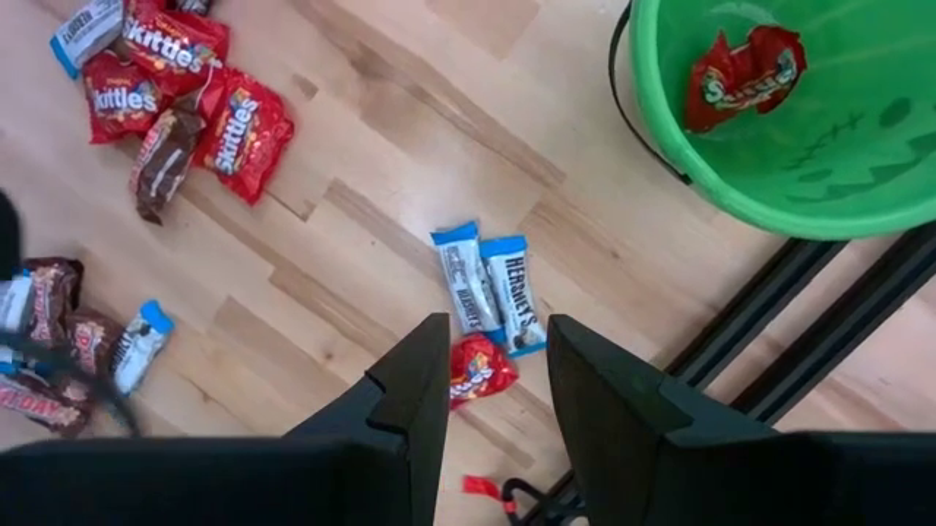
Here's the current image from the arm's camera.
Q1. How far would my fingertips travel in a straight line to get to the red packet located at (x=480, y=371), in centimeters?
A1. 24.0 cm from the fingertips.

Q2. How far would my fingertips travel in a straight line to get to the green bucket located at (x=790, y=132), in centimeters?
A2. 28.8 cm from the fingertips.

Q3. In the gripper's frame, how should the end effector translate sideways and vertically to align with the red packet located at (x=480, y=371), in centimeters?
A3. Move 0.1 cm left and 13.9 cm down.

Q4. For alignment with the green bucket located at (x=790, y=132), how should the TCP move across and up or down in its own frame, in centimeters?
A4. It's 19.3 cm right and 2.7 cm up.

